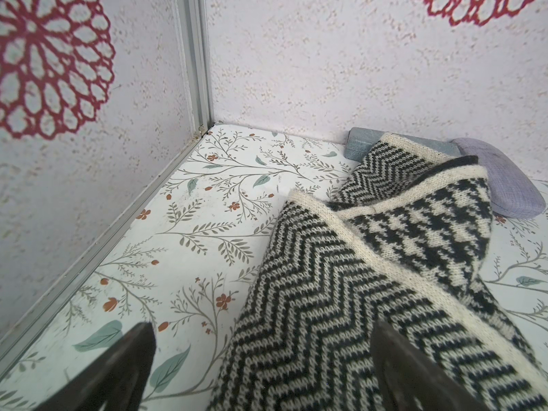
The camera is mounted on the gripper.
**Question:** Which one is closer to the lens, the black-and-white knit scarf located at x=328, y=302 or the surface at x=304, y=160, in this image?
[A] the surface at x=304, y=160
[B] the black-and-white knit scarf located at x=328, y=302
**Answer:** B

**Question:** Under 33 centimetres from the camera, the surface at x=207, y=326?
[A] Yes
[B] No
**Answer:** A

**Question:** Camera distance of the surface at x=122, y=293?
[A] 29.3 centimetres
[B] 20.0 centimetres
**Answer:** B

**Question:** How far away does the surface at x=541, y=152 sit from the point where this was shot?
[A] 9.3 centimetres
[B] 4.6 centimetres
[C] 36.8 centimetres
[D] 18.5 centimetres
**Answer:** C

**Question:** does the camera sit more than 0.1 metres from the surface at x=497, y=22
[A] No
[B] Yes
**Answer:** B

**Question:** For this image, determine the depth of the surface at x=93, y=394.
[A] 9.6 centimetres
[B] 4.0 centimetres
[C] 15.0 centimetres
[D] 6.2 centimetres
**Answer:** D

